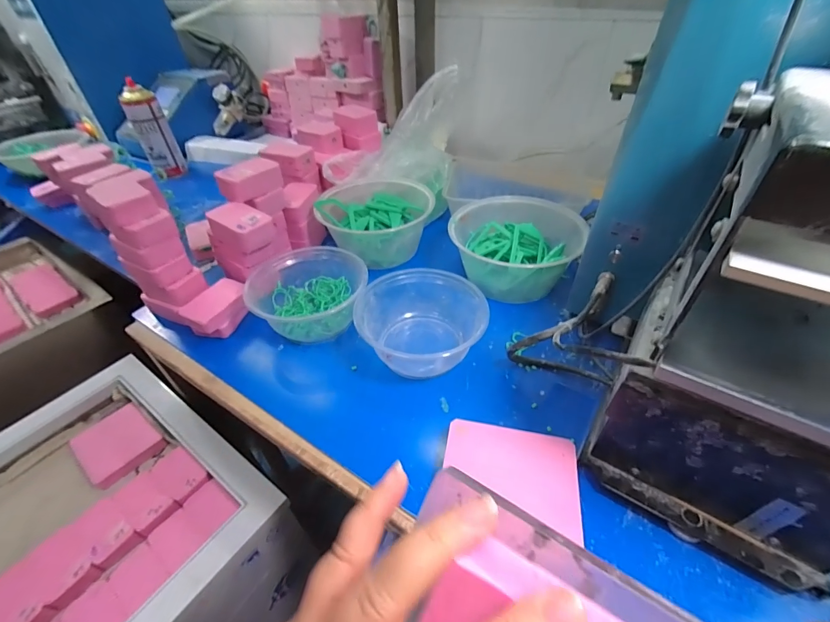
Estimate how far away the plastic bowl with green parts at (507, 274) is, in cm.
49.1
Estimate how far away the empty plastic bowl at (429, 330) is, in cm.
41.3
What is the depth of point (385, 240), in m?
0.527
